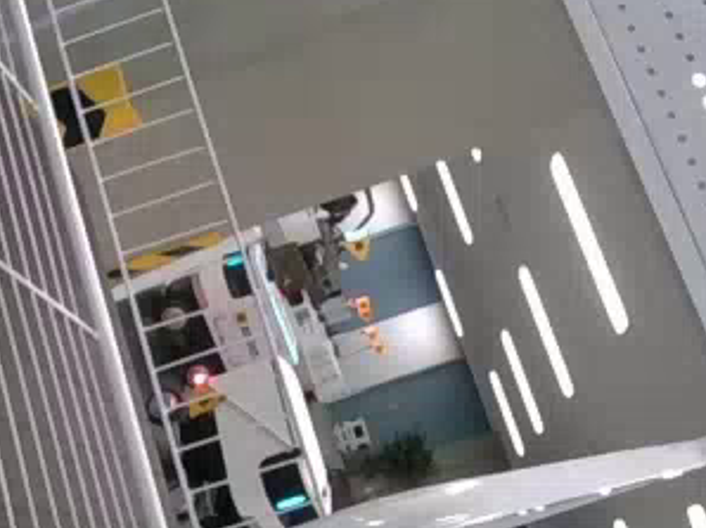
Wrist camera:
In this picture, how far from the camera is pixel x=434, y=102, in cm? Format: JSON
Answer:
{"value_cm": 220.4}
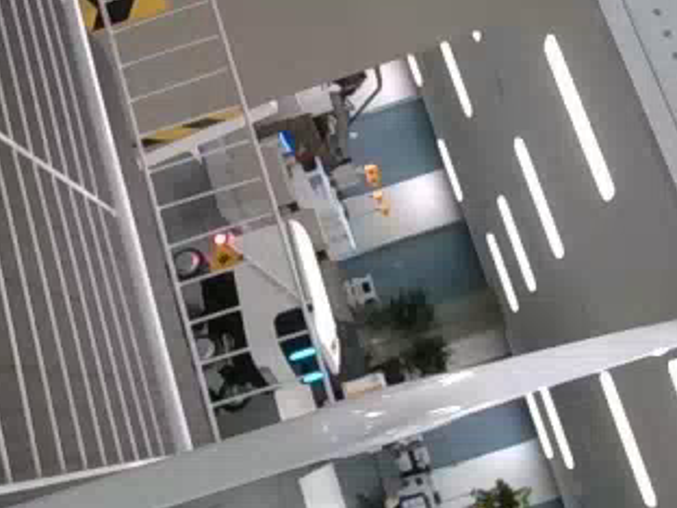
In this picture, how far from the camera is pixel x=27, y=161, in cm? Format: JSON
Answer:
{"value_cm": 43.2}
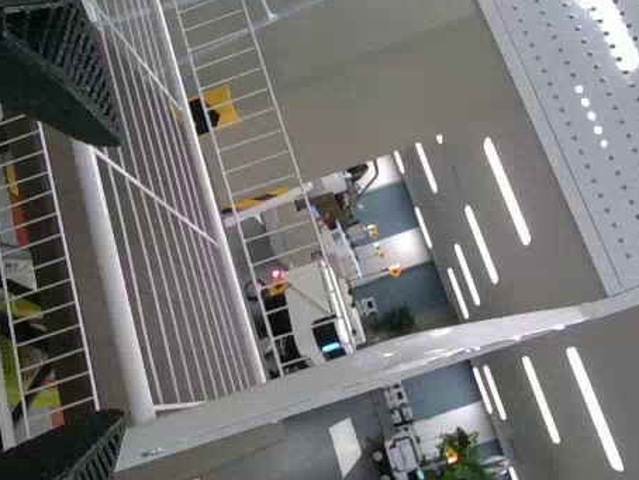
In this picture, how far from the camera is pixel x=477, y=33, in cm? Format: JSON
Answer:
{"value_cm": 181.9}
